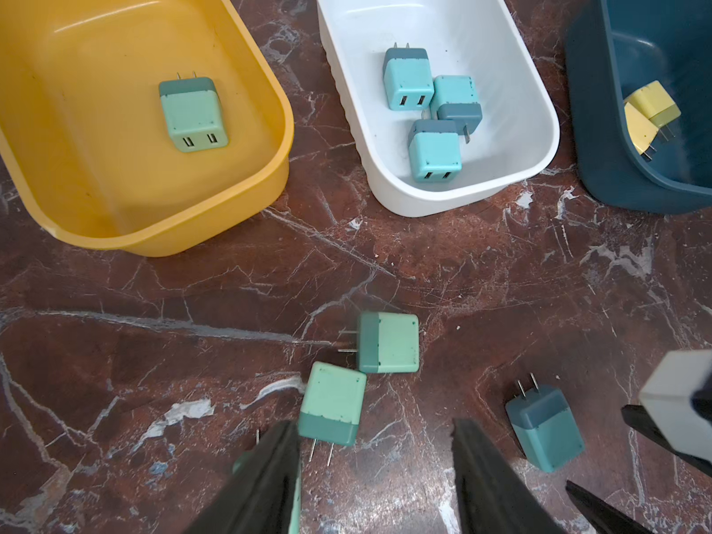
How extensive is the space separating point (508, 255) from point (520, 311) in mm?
50

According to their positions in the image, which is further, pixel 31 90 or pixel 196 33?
pixel 196 33

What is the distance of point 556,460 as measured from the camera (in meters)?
0.214

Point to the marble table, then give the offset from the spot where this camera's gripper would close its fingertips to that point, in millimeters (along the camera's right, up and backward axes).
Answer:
[87,370], offset (-194, -18, -128)

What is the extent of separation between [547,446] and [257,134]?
1.092 ft

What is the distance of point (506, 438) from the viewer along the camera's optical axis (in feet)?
0.782

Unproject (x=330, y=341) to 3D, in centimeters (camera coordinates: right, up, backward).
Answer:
(-1.9, -5.6, -24.3)

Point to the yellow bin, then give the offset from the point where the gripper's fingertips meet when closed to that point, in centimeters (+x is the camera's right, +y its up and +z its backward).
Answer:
(208, 232), offset (-11.5, 7.4, -13.4)

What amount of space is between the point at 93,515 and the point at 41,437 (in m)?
0.060

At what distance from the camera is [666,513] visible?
0.775ft

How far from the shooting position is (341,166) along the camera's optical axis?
27.7cm

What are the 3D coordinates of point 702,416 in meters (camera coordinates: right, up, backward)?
(0.124, -0.050, -0.099)

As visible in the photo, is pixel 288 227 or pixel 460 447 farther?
pixel 288 227

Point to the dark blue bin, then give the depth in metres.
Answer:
(641, 194), 0.256 metres

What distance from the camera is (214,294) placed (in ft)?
0.796

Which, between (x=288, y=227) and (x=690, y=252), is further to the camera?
(x=690, y=252)

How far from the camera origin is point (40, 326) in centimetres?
22.7

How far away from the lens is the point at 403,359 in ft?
0.719

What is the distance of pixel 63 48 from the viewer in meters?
0.270

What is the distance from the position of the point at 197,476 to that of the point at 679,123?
57.6 cm

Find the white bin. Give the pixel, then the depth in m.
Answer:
[457, 199], 0.215 m
